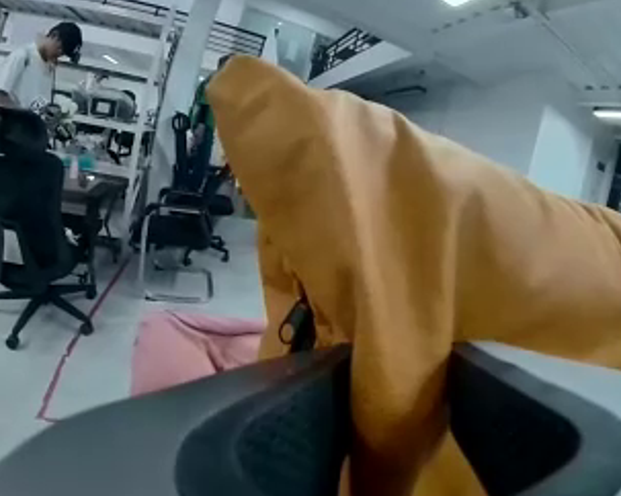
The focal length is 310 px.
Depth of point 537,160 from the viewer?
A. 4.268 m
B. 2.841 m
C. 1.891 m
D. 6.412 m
B
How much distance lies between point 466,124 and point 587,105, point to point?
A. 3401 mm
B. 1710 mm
B
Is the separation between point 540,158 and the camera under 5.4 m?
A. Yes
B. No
A
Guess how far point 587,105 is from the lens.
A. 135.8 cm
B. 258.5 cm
B
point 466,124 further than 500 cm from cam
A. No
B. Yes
A
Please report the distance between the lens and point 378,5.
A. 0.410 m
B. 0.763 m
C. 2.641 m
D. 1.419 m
C
